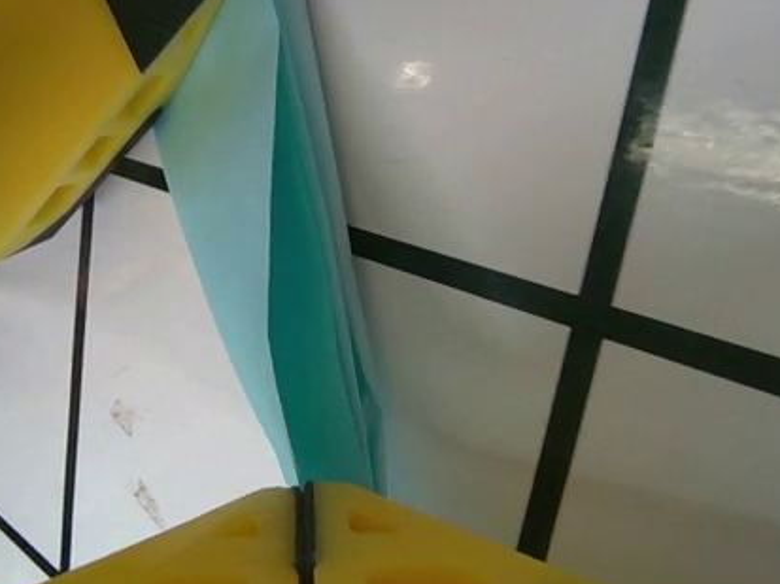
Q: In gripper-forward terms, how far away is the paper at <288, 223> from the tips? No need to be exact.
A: around 3 centimetres
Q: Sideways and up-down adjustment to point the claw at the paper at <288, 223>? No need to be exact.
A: left 0 centimetres, up 3 centimetres
